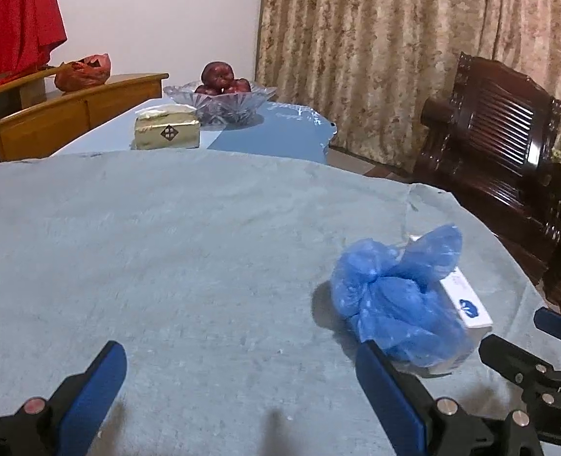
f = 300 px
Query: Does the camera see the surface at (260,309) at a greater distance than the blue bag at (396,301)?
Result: Yes
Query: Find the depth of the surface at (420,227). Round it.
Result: 37 centimetres
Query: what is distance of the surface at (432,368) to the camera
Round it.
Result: 18 centimetres
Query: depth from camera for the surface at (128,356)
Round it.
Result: 18 centimetres
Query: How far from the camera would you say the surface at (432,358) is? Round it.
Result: 17 centimetres
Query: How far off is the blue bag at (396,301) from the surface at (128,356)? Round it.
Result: 19 centimetres
